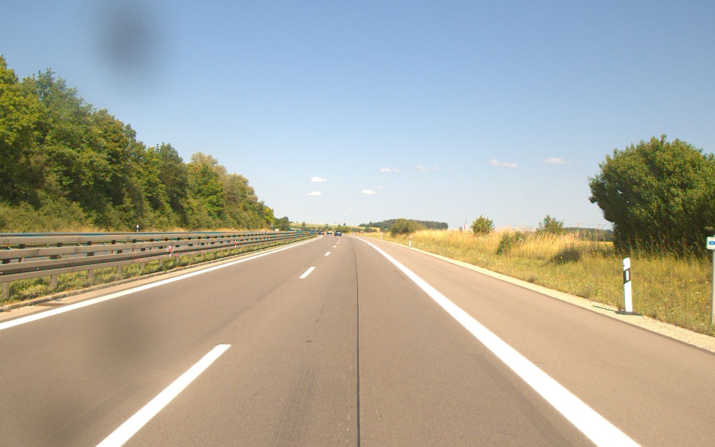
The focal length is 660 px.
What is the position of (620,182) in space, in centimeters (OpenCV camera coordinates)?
(895, -133, 2225)

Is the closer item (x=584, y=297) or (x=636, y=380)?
(x=636, y=380)

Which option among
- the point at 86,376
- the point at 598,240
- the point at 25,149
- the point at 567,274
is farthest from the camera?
the point at 25,149

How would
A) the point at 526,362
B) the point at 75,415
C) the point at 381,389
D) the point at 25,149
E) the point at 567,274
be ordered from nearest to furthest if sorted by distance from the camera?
the point at 75,415 < the point at 381,389 < the point at 526,362 < the point at 567,274 < the point at 25,149

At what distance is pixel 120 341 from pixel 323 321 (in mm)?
3318

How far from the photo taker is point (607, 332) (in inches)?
397

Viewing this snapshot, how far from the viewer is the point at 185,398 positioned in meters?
5.84

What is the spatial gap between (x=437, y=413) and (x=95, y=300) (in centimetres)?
1014

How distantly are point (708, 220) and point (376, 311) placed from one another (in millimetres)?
10953

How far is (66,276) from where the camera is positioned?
53.6 feet

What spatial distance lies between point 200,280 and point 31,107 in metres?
38.3

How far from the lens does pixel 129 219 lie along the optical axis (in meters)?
72.6

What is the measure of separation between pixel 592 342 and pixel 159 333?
6.17 m

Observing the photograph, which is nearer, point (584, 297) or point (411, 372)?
point (411, 372)

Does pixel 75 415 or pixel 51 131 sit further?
pixel 51 131

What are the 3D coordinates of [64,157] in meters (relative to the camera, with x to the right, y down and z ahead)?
(-25.62, -5.50, 57.65)

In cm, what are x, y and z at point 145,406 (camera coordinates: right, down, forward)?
(-183, 151, 569)

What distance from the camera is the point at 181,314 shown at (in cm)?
1181

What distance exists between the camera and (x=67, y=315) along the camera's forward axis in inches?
440

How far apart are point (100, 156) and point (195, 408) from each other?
5975 cm

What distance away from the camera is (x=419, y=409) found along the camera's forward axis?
5606mm

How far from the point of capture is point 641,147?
21.6 m

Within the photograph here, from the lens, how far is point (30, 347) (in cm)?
826
